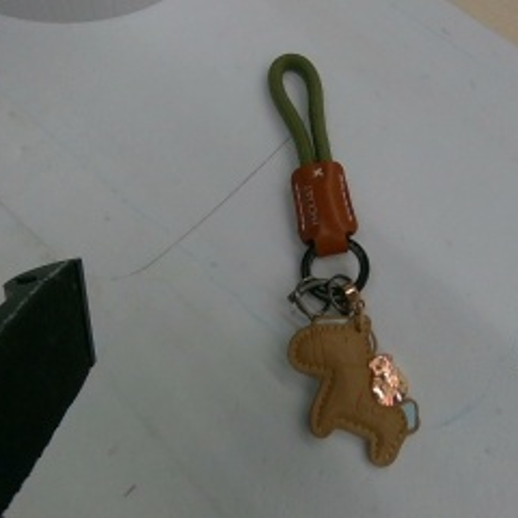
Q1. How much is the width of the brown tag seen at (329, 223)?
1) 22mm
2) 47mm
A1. 1

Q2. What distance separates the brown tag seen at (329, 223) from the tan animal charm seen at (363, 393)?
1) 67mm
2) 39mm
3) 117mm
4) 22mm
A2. 1

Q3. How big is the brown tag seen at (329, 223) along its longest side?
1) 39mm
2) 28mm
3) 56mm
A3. 1

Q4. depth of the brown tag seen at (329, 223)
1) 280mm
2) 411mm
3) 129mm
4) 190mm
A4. 4

